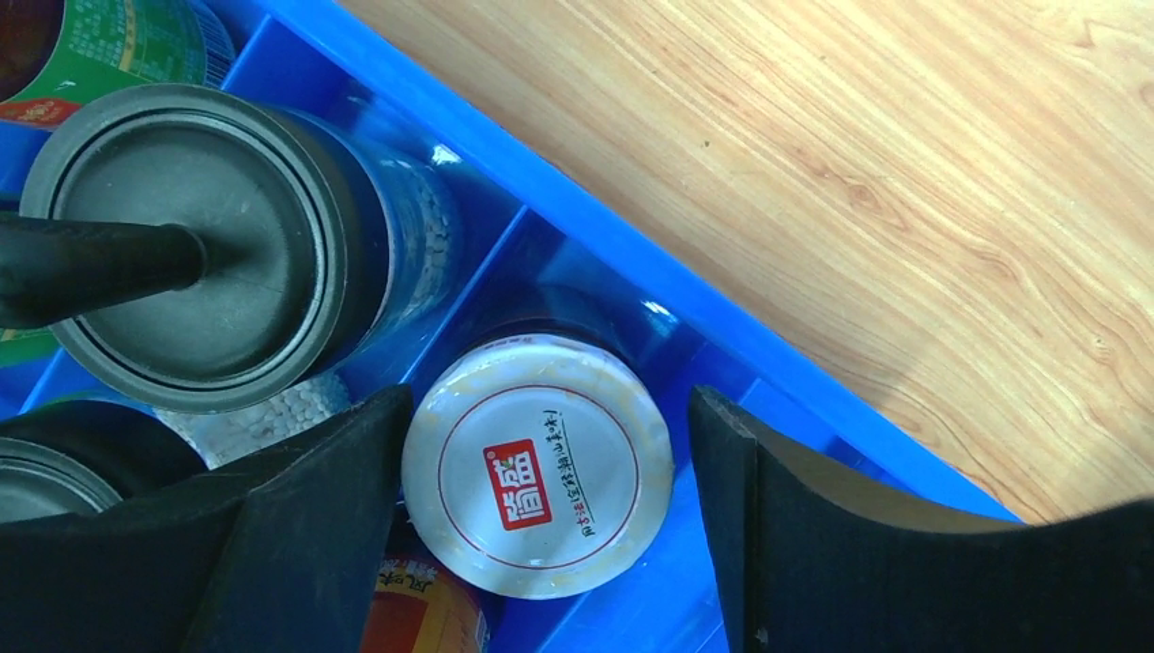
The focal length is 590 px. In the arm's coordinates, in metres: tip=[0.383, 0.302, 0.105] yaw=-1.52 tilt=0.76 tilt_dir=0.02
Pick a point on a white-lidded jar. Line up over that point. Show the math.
White-lidded jar: pixel (539, 455)
Going straight down, the gripper lands at: (548, 400)
Gap right in the picture ≈ -0.001 m
Gap up in the picture ≈ -0.007 m
Picture right, in the arm's axes = (cos(yaw), sin(yaw)) = (cos(-1.52), sin(-1.52)) = (0.051, -0.999)
Picture up, in the arm's axes = (-sin(yaw), cos(yaw)) = (0.999, 0.051)
Move = gap right × picture right + gap up × picture up = -0.001 × (0.051, -0.999) + (-0.007) × (0.999, 0.051) = (-0.007, 0.001) m
Target = tip + move = (0.383, 0.302) + (-0.007, 0.001) = (0.376, 0.303) m
Length of the move = √((-0.007)² + 0.001²) = 0.007 m
Lined up to begin with (within 0.02 m)? 0.007 < 0.02, so yes
